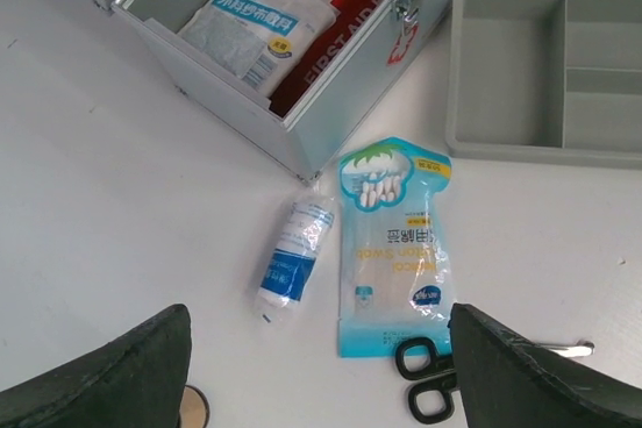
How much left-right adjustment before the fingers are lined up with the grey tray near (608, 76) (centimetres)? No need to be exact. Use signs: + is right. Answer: 22
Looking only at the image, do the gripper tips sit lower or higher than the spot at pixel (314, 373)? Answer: higher
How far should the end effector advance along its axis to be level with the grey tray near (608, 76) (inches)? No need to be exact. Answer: 11
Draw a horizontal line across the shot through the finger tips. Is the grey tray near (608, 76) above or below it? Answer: above
